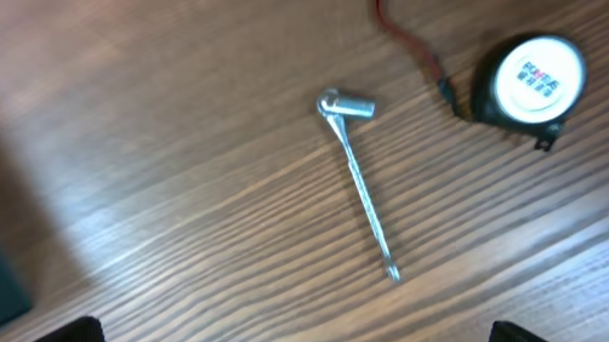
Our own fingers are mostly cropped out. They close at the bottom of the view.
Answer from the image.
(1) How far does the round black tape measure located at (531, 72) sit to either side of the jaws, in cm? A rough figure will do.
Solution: The lateral move that lines the hand up with the round black tape measure located at (531, 72) is 13 centimetres right.
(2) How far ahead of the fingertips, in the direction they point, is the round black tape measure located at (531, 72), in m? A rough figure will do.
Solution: Depth-wise, along the approach, the round black tape measure located at (531, 72) lies in front of the fingers by 0.15 metres.
